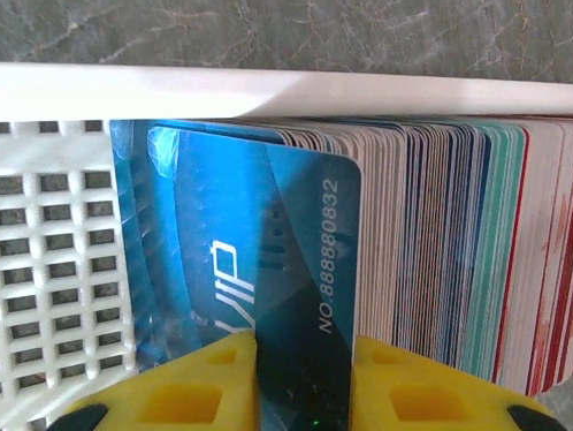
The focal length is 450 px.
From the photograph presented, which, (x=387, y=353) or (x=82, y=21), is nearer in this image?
(x=387, y=353)

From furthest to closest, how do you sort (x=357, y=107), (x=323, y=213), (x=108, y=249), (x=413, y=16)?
(x=413, y=16)
(x=108, y=249)
(x=357, y=107)
(x=323, y=213)

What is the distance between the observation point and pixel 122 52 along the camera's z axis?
0.356ft

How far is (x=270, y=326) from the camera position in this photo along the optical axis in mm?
87

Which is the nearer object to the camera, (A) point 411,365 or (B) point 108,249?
(A) point 411,365

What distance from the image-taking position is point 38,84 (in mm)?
68

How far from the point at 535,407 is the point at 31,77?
0.089 metres

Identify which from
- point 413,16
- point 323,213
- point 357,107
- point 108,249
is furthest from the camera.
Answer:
point 413,16

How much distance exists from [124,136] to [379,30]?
8.4cm

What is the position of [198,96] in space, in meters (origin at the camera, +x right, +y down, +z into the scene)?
(-0.015, -0.021, 0.079)

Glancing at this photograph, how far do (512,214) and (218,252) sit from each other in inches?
2.86

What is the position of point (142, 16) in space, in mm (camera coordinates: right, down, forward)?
(-35, -48, 108)

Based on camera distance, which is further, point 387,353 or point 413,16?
point 413,16

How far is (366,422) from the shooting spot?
0.064 metres

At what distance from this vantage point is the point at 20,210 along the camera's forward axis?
4.23 inches

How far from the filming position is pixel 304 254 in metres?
0.077

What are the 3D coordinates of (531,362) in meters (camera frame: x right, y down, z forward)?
(0.073, 0.044, 0.132)

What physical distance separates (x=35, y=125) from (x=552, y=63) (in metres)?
0.189

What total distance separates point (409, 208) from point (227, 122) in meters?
0.041

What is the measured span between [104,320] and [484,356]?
0.103 meters

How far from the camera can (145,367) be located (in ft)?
0.429

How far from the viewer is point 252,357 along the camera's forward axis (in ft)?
0.267

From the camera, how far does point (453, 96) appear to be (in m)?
0.105
